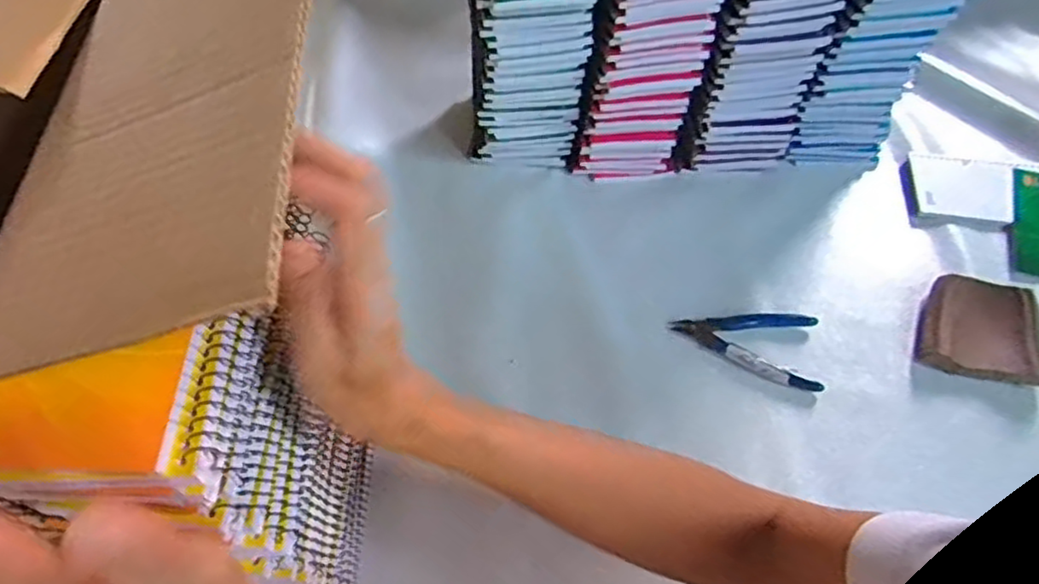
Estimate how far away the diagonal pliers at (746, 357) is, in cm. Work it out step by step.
Opposite edges: (668, 324), (824, 389)
True span across the view ~ 14.4 cm
Span in the image = sqrt((824 - 668)**2 + (389 - 324)**2) = 169 px
Focal length ~ 660 px
Depth = focal length * true span / span in the image = 660 * 14.4 / 169 = 56.2 cm
